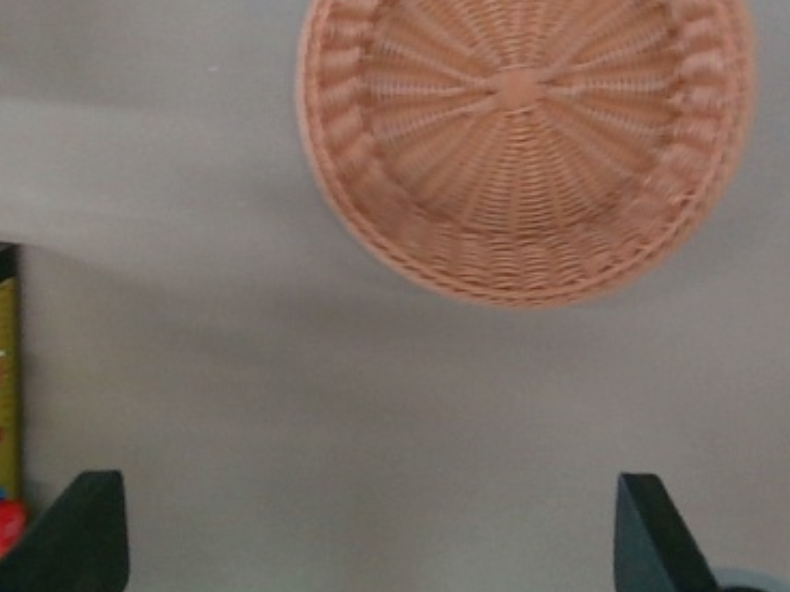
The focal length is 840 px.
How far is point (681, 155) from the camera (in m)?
0.567
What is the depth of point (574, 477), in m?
0.662
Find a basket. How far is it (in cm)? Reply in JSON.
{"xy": [527, 91], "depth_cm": 57.6}
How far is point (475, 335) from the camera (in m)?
0.636
